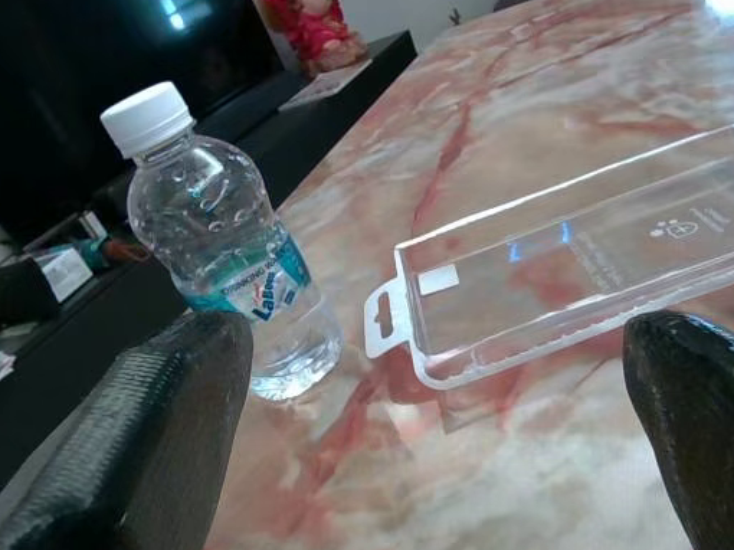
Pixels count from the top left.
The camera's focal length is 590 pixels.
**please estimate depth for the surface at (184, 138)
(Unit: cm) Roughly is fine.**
21 cm

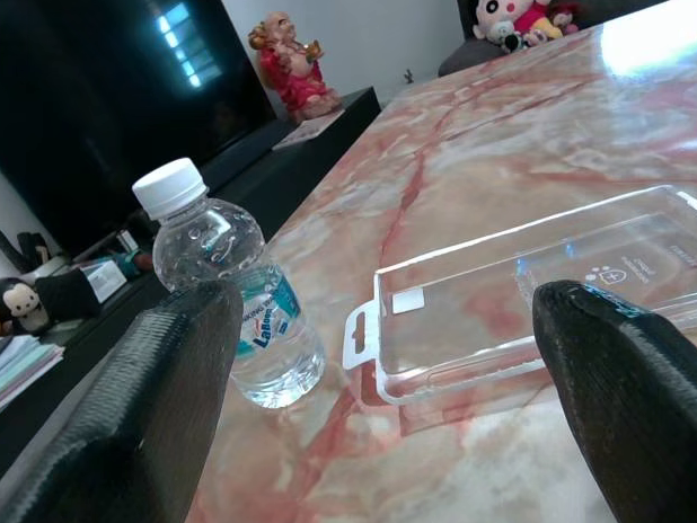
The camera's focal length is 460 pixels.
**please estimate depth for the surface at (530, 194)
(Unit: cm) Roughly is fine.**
31 cm

